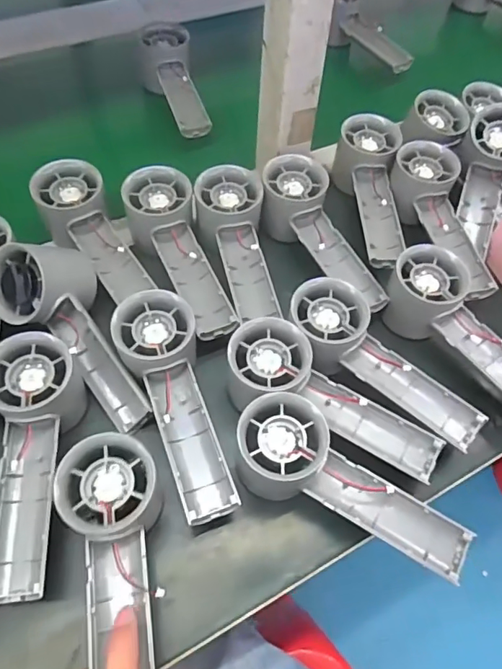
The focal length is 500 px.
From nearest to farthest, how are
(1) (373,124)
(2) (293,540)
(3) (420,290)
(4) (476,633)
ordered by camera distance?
1. (2) (293,540)
2. (3) (420,290)
3. (1) (373,124)
4. (4) (476,633)

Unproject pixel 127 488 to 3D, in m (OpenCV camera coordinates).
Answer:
(-0.074, 0.092, 0.301)

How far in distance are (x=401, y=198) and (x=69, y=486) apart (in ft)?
1.213

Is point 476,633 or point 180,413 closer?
point 180,413

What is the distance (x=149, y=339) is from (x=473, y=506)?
0.990 meters

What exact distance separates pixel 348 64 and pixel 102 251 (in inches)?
18.27

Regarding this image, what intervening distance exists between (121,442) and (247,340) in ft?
0.359

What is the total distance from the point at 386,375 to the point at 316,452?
9.7cm

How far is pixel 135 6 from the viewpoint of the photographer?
672 millimetres

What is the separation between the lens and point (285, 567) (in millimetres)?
324

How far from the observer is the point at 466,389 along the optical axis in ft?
1.325

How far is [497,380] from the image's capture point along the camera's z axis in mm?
375

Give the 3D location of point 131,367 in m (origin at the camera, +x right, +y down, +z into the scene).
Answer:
(-0.086, 0.024, 0.361)

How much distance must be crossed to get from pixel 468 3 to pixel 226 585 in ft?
2.676

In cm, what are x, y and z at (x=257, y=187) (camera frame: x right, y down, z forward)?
(0.6, -12.6, 42.9)

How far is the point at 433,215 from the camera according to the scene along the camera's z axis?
45.2cm

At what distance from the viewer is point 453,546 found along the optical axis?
0.314 metres

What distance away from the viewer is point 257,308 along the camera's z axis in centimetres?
39.3

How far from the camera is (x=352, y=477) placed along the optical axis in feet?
1.075

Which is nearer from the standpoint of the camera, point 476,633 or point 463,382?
point 463,382

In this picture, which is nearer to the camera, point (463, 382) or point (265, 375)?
point (265, 375)

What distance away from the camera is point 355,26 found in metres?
0.627

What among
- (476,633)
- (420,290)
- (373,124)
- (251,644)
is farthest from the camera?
(476,633)
